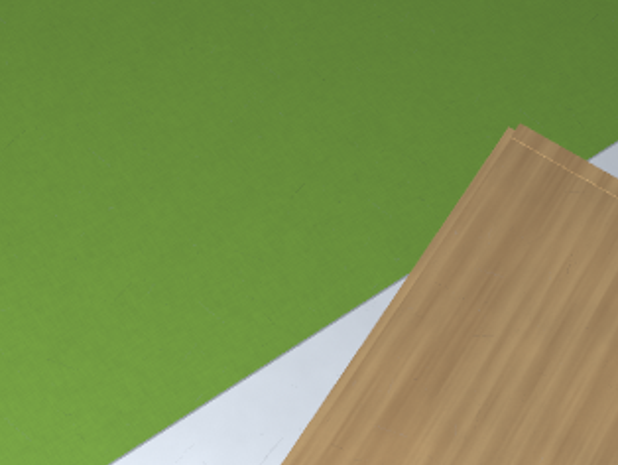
- From where this photo was taken, how far away is the spot at (x=119, y=276)? A rough figure will do.
- Seen from the camera, the spot at (x=119, y=276) lies at a depth of 145 centimeters.
- How far from the spot at (x=309, y=245) is the spot at (x=617, y=164)? A rough figure will do.
- As the crow flies, the spot at (x=617, y=164) to the spot at (x=309, y=245) is 77 centimeters.
- Which one is farther, camera-wise: the spot at (x=201, y=184) or the spot at (x=617, y=164)?
- Of the spot at (x=201, y=184) and the spot at (x=617, y=164), the one sitting further away is the spot at (x=201, y=184).
- How much distance separates the camera from the spot at (x=433, y=34)? A rough figure will do.
- The spot at (x=433, y=34) has a depth from the camera of 166 centimeters.
- How much distance separates the camera from the spot at (x=260, y=46)? A rough figure will do.
- The distance between the lens and the spot at (x=260, y=46) is 163 centimeters.
- Tell me if the spot at (x=309, y=245) is nearer to the camera than 200 centimeters. Reply YES or NO.
- YES
- how far away is the spot at (x=561, y=430) from the camera in this shot
A rough figure will do.
- Relative to the camera, the spot at (x=561, y=430) sits at a depth of 43 centimeters.
